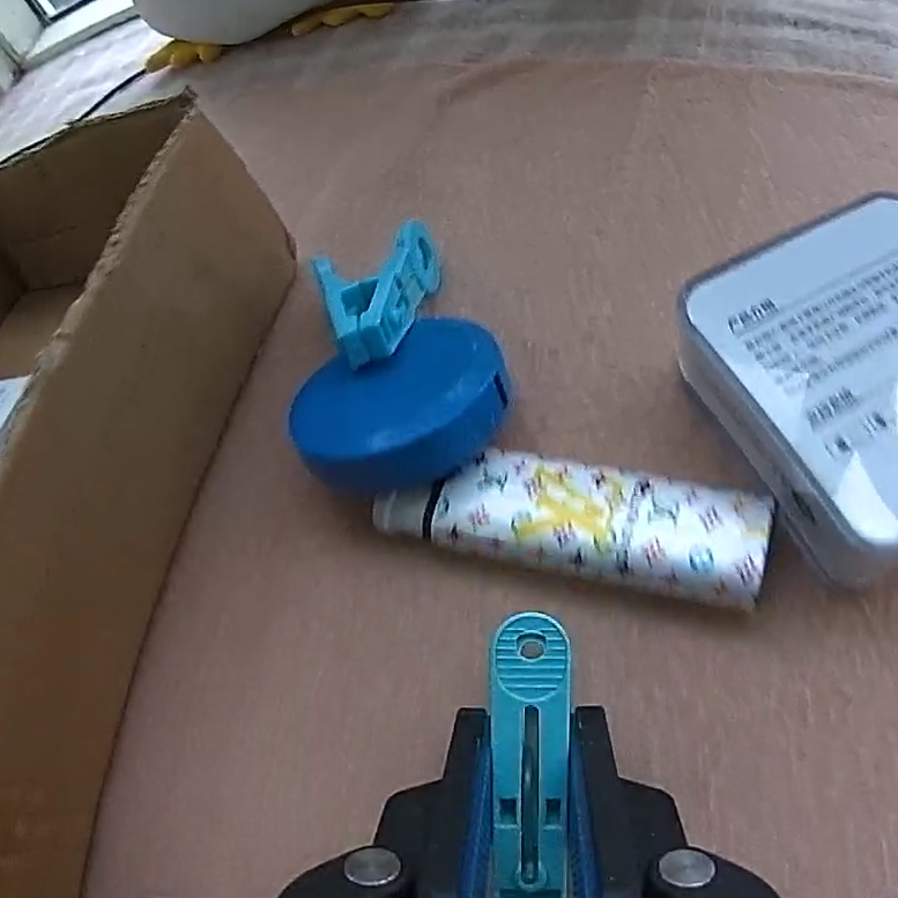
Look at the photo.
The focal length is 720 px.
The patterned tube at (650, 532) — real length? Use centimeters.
7.3 centimeters
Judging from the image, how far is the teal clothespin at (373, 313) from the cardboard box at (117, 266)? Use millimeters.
57 millimeters
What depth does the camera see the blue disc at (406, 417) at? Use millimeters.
139 millimeters
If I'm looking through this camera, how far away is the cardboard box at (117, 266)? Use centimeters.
12.2 centimeters
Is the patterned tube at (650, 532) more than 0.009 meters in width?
yes
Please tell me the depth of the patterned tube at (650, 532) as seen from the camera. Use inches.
5.2 inches
